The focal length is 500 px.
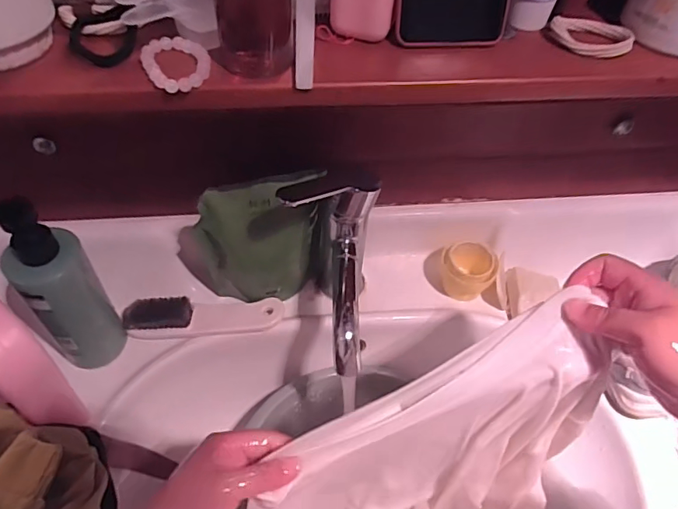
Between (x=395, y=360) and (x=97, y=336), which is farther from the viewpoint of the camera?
(x=395, y=360)

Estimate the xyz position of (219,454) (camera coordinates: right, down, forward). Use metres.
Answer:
(-0.083, 0.139, 0.350)

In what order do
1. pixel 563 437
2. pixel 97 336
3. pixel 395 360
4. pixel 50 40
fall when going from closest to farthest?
pixel 50 40, pixel 563 437, pixel 97 336, pixel 395 360

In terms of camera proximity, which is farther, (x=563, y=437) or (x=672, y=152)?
(x=672, y=152)

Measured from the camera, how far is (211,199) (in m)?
0.428

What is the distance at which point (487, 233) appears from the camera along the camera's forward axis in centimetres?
57.1

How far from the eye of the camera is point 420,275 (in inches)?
23.17

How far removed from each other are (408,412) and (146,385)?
295 mm

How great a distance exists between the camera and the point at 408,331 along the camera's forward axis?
561 millimetres

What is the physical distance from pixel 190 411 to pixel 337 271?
0.800 feet

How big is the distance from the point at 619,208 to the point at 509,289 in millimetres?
154

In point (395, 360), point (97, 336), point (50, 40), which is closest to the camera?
point (50, 40)

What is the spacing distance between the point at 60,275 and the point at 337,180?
0.811ft

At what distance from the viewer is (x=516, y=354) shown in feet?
1.109

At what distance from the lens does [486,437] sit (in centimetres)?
38.3

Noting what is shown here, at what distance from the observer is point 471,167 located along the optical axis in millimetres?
521

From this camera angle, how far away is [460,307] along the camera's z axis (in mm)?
560

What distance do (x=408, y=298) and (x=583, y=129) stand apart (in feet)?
0.812

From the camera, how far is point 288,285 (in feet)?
1.811

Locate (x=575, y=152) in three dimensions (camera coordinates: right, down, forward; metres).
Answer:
(0.239, -0.103, 0.510)

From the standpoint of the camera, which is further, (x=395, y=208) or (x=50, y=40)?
(x=395, y=208)

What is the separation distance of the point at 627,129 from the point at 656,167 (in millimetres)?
79

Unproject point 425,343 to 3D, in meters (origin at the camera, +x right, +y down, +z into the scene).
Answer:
(0.098, 0.100, 0.568)
